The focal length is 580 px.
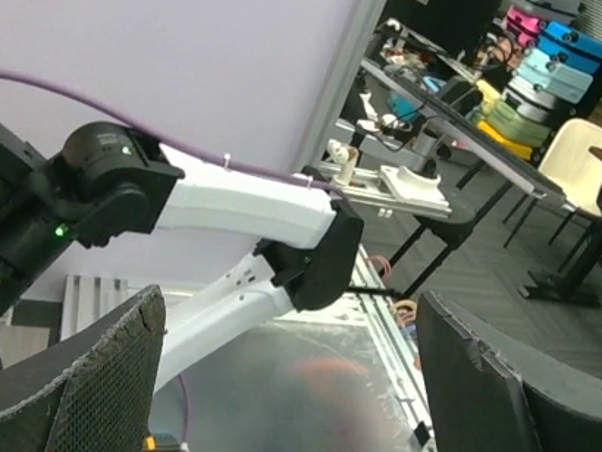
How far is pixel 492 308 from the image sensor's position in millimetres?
2892

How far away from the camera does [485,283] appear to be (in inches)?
121.14

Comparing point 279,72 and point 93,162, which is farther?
point 279,72

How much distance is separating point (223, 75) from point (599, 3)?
4.75 m

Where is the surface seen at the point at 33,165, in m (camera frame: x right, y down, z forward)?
(-0.184, -0.042, 0.397)

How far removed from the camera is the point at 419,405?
0.92 m

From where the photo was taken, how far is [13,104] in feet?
2.35

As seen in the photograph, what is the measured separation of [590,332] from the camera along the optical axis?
305.5 centimetres

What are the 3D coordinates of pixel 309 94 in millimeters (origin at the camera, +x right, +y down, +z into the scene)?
(12, -183, 806)

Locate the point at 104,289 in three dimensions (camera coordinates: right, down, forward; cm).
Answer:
(-30.2, 9.8, 89.1)

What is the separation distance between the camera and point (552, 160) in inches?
140.00

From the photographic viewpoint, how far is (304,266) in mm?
578

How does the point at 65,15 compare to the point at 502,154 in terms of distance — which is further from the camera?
the point at 502,154

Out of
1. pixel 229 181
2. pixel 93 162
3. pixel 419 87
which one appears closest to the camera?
pixel 93 162

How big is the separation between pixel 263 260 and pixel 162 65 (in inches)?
11.98

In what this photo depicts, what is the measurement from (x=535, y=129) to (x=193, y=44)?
4453 mm

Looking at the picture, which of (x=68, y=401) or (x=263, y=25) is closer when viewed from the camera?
(x=68, y=401)

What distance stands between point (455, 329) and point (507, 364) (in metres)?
0.02

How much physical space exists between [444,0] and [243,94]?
330mm

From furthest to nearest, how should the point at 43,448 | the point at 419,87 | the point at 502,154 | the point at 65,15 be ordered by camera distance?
the point at 419,87 → the point at 502,154 → the point at 65,15 → the point at 43,448

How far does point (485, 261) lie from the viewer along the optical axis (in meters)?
3.30

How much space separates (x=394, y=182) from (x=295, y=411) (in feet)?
2.68

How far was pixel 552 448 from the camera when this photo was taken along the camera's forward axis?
0.07 metres
